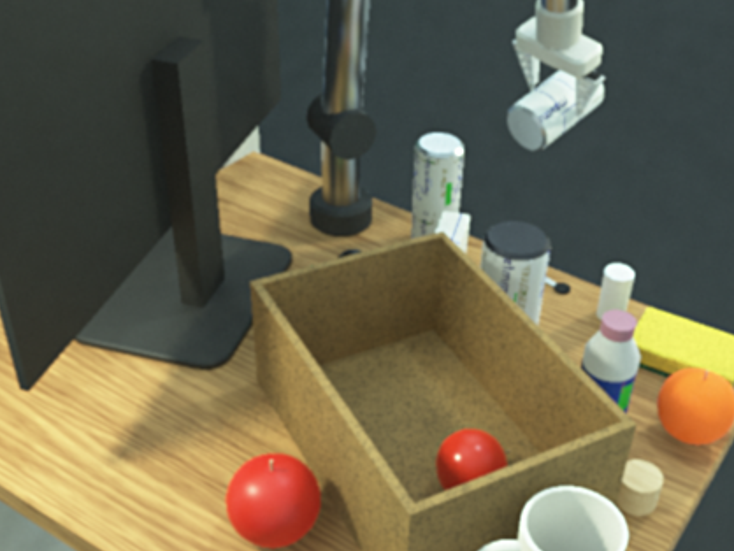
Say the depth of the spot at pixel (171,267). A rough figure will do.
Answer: ~109 centimetres
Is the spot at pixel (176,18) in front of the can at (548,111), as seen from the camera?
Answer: yes
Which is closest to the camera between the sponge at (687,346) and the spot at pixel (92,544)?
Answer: the spot at pixel (92,544)
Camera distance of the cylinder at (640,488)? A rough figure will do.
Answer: ~81 centimetres
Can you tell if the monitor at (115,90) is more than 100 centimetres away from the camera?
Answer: no
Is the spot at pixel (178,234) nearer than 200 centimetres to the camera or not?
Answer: yes
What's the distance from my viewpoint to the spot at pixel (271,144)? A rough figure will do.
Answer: ~283 centimetres
